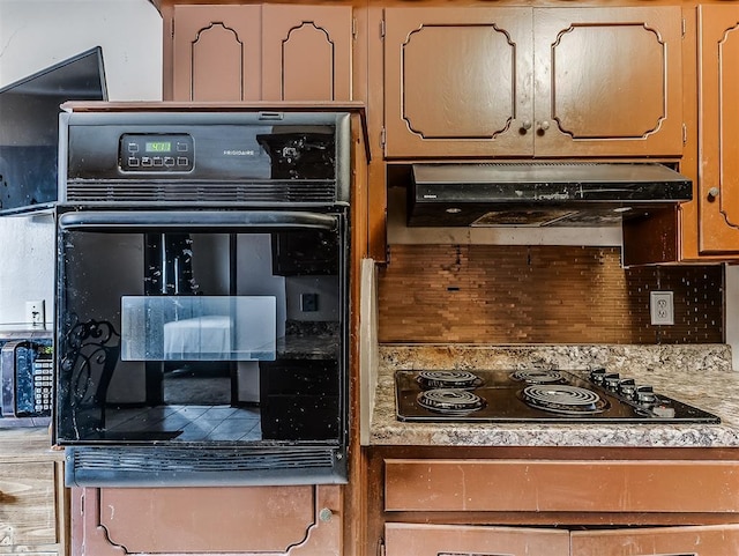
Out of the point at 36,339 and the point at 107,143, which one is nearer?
the point at 107,143

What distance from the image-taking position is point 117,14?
1.66 metres

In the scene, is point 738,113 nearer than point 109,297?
No

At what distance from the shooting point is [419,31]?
4.34 feet

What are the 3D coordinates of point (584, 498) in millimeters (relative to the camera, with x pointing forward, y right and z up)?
(1047, 502, -514)

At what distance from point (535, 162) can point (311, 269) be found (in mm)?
799

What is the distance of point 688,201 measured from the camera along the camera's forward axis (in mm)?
1280

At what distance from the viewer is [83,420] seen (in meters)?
0.94

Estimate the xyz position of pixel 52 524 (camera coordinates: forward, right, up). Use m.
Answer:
(1.09, -0.77, -0.60)

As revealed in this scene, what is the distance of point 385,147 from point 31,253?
133 centimetres

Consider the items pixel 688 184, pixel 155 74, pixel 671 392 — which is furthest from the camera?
pixel 155 74

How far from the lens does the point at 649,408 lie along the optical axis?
1164mm

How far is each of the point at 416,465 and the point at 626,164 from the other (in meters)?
1.00

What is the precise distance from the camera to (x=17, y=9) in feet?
5.40

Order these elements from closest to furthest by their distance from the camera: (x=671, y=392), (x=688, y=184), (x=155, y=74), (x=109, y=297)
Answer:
(x=109, y=297) < (x=688, y=184) < (x=671, y=392) < (x=155, y=74)

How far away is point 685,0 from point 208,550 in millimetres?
1927

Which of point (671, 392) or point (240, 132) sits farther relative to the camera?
point (671, 392)

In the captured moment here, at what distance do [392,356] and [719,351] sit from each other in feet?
3.86

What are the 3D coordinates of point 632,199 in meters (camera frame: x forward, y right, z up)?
(1.18, 0.69, 0.21)

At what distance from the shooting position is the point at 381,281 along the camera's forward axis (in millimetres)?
1659

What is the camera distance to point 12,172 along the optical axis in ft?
5.01

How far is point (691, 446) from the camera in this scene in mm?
1043

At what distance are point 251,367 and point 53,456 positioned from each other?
594 millimetres
